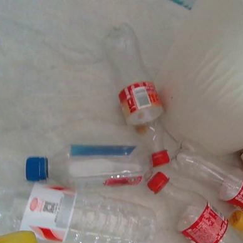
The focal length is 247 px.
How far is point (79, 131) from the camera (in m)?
0.38
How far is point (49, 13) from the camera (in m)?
0.42
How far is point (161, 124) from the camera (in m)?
0.44
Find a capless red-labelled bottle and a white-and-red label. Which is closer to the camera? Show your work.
Capless red-labelled bottle: pixel (138, 94), depth ~ 36.9 cm
White-and-red label: pixel (69, 216), depth ~ 27.4 cm
Comparison: 27.4 < 36.9
Closer: white-and-red label
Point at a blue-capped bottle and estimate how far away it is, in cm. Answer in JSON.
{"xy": [88, 165], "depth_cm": 32.3}
